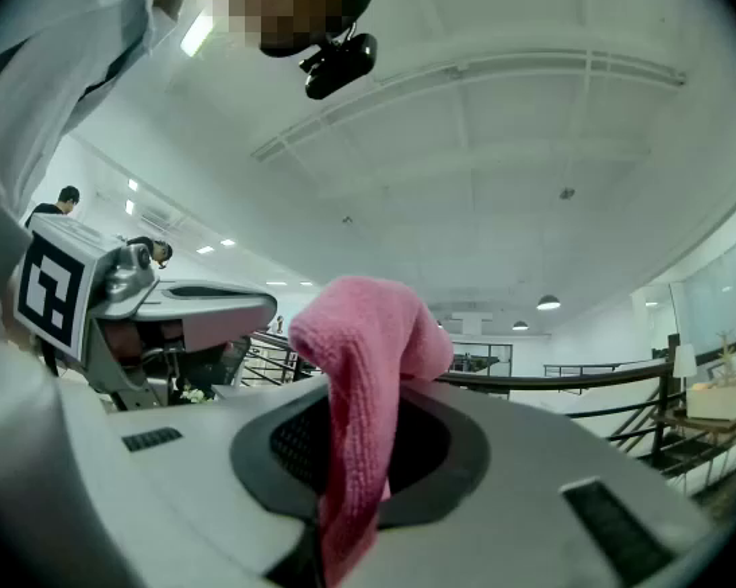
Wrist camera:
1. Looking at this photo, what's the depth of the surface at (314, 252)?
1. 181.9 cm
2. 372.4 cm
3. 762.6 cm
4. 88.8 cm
2.
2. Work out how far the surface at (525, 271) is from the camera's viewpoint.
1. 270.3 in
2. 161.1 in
2.
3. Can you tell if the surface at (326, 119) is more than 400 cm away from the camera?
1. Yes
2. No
2.
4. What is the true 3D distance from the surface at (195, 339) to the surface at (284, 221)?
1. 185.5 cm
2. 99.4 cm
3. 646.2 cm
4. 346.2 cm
4.
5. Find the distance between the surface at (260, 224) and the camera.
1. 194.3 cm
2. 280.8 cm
2.
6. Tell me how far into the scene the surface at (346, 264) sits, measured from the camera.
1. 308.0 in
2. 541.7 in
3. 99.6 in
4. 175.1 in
4.
